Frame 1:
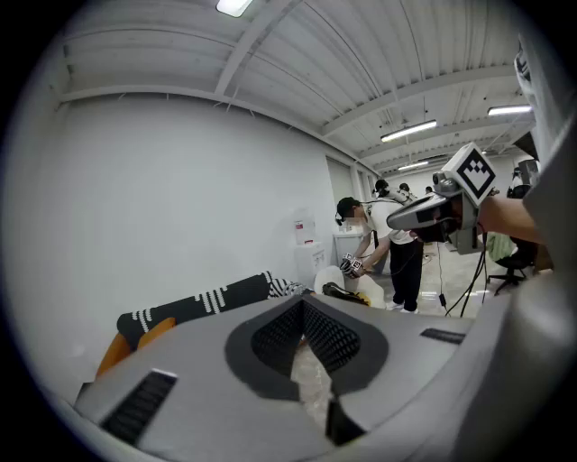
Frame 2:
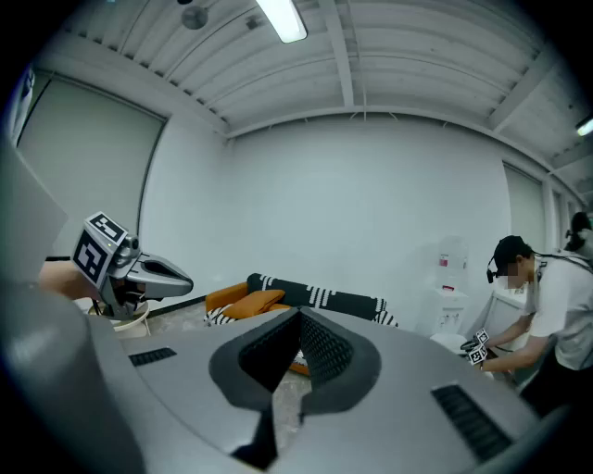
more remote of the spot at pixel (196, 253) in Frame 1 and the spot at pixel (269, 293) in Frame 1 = spot at pixel (269, 293) in Frame 1
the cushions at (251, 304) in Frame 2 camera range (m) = 1.06
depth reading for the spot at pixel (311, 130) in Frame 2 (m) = 1.49
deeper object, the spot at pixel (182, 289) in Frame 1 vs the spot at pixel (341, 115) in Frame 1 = spot at pixel (341, 115) in Frame 1
